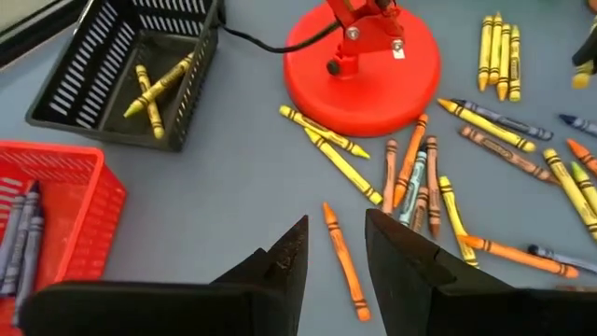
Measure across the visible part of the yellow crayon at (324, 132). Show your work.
Actual span ≈ 9.2 cm
Edges: (279, 107), (369, 157)
Span in the image = sqrt((369 - 279)^2 + (157 - 107)^2) = 103 px
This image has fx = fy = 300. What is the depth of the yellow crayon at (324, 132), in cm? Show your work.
Distance from the camera = focal length * actual span / span in the image = 300 * 9.2 / 103 = 26.8 cm
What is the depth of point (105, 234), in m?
0.230
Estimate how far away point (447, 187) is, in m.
0.250
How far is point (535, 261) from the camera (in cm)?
22.7
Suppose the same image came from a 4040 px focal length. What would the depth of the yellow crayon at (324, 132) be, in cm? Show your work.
Distance from the camera = focal length * actual span / span in the image = 4040 * 9.2 / 103 = 360.9 cm
